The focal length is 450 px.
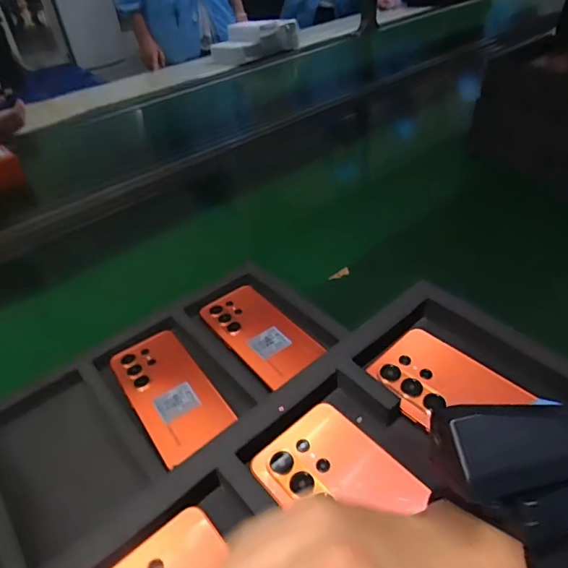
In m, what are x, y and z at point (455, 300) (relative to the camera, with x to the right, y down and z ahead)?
(0.149, 0.015, 0.395)

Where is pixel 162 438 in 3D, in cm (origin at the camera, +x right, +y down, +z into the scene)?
(-11.6, 14.7, 43.2)

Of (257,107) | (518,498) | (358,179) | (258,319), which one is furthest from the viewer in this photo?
(358,179)

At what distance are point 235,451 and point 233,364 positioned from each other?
189 millimetres

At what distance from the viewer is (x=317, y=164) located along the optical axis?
225.9 cm

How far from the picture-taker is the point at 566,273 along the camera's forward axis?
1.06m

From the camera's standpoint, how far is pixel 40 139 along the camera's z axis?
123.8 centimetres

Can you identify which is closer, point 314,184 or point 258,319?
point 258,319

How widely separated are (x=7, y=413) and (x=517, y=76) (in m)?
1.07

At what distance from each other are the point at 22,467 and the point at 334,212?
216.3 cm

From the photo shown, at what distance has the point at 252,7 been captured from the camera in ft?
6.78

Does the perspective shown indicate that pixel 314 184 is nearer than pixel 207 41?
No

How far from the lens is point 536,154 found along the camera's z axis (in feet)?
3.06

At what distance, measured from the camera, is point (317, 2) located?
2.01 metres

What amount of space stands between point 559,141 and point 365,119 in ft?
3.79

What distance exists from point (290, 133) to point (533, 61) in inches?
51.91

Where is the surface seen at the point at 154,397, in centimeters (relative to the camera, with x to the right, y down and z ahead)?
(-13.4, 11.8, 46.9)

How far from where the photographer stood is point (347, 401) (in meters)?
0.36

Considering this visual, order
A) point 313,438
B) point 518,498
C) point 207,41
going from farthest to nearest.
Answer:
point 207,41 → point 313,438 → point 518,498

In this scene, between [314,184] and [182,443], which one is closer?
[182,443]

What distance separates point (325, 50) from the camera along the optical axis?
1.72m

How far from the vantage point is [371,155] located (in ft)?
6.78

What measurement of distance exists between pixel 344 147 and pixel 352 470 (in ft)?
6.49
